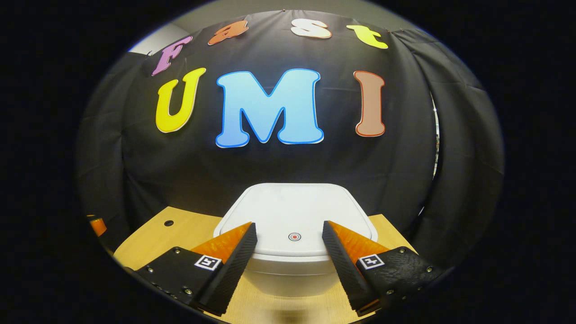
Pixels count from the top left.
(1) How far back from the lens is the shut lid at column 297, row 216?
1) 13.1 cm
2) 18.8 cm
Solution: 2
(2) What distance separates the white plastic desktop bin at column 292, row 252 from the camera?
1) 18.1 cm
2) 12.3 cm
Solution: 2
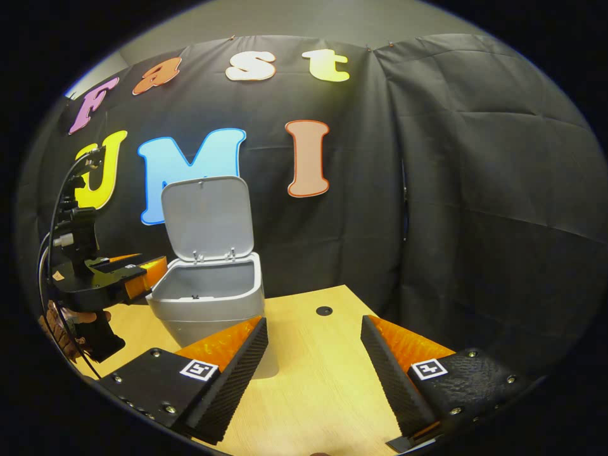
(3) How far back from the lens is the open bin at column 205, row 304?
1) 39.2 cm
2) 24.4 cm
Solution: 2
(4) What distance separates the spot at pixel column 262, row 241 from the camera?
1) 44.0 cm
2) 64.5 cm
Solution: 2
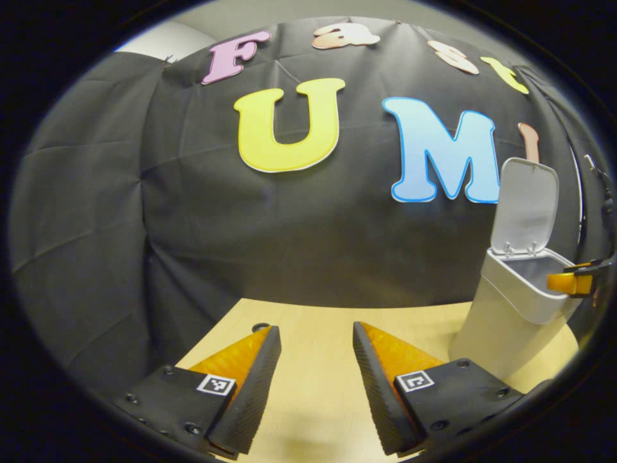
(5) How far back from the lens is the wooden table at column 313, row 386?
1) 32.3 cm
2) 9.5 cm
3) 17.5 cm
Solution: 1
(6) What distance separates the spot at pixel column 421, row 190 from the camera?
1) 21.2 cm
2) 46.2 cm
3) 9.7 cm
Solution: 2
